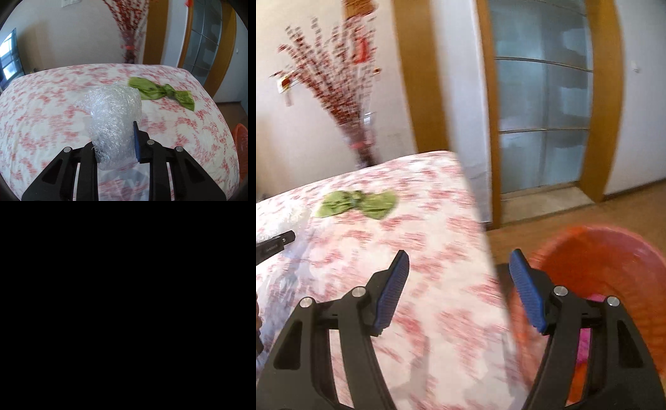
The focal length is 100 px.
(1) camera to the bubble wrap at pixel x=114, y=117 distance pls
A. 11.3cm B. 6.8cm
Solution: A. 11.3cm
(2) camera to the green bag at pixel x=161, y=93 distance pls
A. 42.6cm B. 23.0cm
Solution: B. 23.0cm
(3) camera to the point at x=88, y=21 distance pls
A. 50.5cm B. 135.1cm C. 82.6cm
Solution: A. 50.5cm
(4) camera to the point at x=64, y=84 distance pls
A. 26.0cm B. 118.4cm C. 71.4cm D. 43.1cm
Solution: A. 26.0cm
